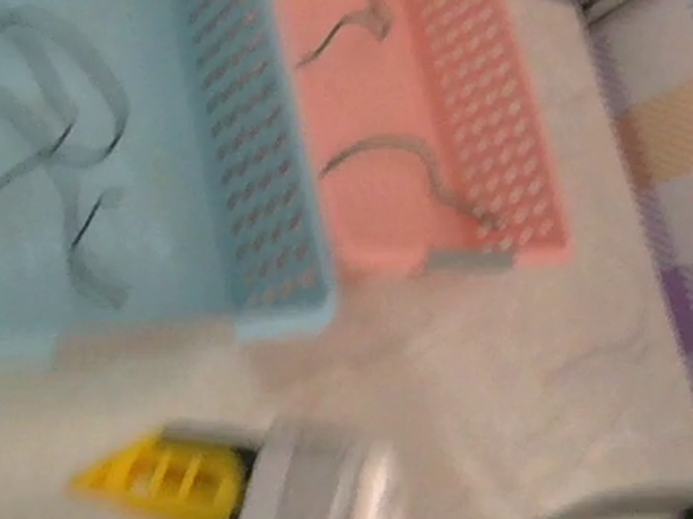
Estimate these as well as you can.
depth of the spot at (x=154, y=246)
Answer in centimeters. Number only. 41.3
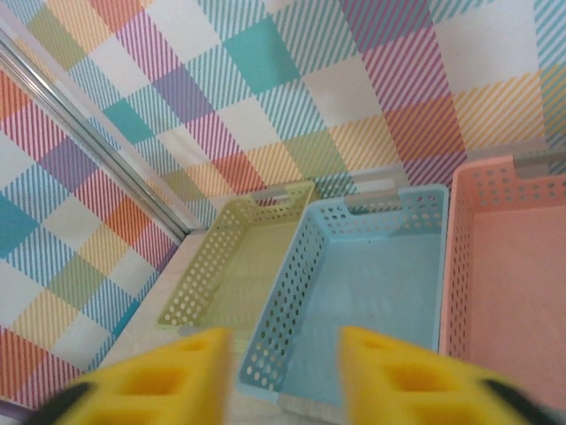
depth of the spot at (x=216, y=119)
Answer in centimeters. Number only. 60.4
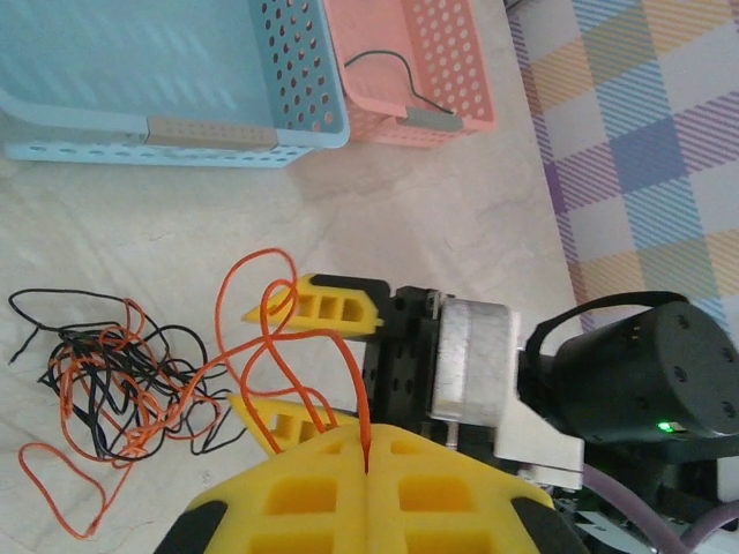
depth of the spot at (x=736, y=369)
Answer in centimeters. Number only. 19.3
